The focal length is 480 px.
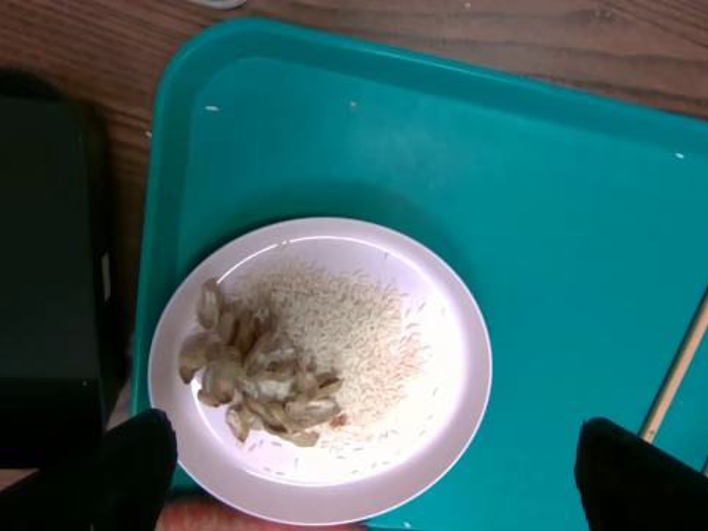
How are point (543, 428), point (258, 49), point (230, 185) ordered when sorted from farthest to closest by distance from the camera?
point (543, 428) > point (230, 185) > point (258, 49)

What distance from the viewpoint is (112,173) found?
0.247 meters

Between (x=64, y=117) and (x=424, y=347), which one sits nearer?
(x=64, y=117)

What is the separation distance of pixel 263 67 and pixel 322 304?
12.3 centimetres

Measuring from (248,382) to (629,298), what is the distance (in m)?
0.230

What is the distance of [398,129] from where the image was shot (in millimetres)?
248

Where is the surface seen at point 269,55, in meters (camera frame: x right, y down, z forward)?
(-0.040, -0.101, 0.232)

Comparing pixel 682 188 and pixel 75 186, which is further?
pixel 682 188

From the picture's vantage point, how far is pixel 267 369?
0.829ft

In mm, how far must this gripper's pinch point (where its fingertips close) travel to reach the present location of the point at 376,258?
167

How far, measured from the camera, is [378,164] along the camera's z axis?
253 mm

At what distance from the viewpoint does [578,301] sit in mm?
282

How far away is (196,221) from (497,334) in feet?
0.598

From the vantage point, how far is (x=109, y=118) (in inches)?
9.48

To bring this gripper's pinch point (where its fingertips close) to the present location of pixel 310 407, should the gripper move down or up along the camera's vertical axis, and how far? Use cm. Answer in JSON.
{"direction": "down", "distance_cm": 4.4}

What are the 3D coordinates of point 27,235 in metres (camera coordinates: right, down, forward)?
(-0.166, -0.015, 0.250)

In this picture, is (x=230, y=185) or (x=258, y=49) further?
(x=230, y=185)

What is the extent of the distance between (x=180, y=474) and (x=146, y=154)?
18.6 cm

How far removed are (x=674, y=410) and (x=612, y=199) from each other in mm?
155

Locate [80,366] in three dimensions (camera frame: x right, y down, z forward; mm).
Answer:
(-150, 56, 269)

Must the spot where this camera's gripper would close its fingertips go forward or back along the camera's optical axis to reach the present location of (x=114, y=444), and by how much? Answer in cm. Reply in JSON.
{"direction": "back", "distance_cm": 1.7}

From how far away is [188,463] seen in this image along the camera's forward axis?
26.9 centimetres

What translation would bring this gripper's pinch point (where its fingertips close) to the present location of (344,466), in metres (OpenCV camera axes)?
(-0.009, 0.091, 0.201)

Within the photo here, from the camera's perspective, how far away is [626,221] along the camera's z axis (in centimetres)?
27.1

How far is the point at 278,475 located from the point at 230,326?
104 millimetres

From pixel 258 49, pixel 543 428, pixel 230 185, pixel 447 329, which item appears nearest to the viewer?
pixel 258 49

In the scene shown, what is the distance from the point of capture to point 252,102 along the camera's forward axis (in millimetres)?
240
